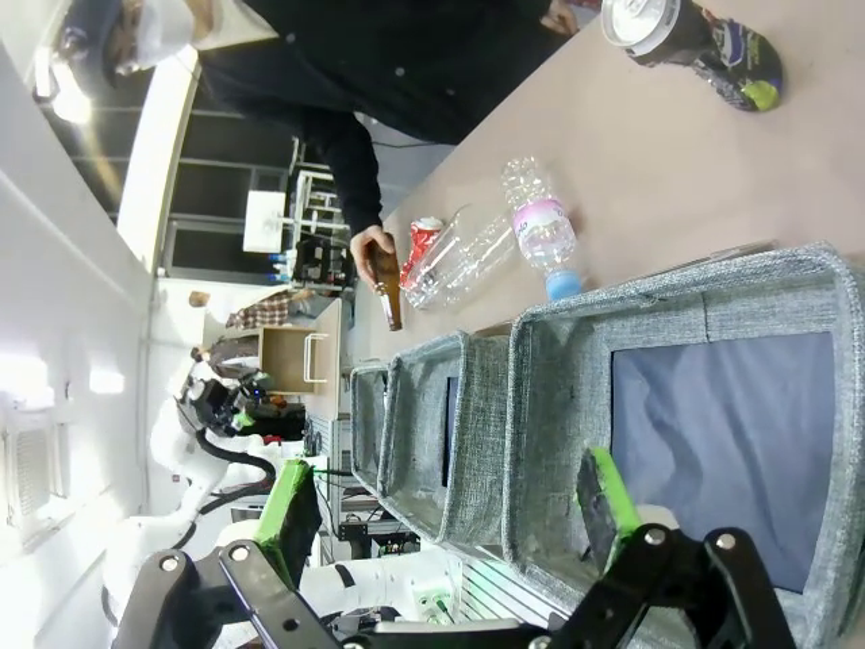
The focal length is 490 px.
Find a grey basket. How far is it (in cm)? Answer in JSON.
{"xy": [461, 513], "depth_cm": 44.8}
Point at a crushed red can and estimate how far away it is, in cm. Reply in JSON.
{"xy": [425, 229], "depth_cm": 79.1}
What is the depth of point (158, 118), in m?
4.821
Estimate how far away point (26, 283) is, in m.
2.180
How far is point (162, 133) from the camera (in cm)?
486.5
